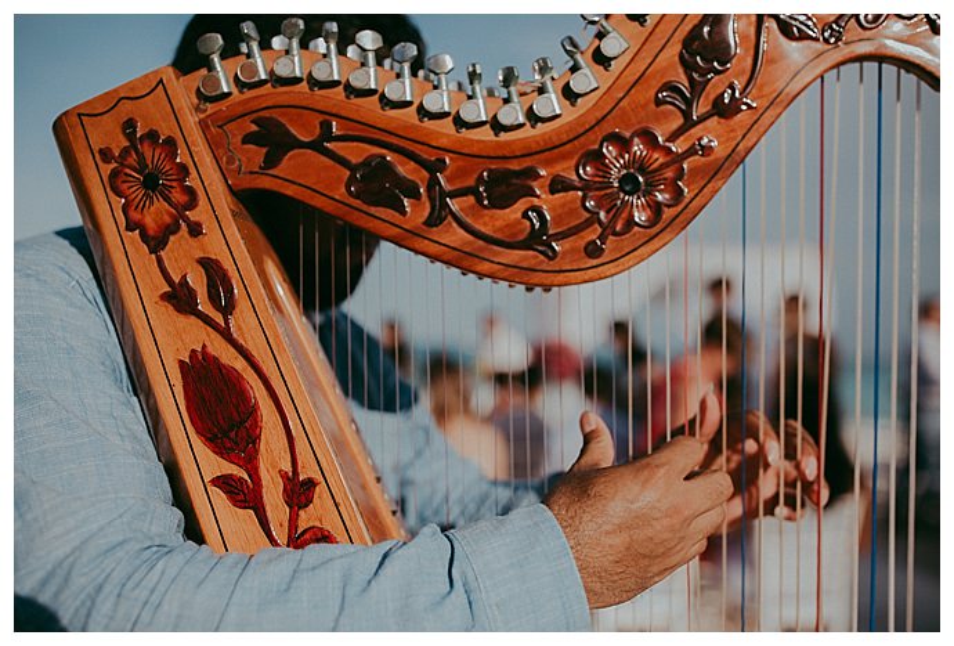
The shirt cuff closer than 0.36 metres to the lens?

No.

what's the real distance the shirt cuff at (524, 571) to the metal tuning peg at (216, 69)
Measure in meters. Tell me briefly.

Around 0.412 metres, point to point.

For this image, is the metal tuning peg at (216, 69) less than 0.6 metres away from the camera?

No.

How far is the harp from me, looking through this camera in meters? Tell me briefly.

Looks like 0.922 metres.

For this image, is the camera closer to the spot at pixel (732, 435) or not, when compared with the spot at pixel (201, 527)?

No.

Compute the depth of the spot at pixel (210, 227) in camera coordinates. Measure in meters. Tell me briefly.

Close to 0.945 metres.

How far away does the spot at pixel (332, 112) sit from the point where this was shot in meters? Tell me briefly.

About 0.942 metres.

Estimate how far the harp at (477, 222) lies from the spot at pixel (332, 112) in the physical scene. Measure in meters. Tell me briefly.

About 0.130 metres, straight-line.

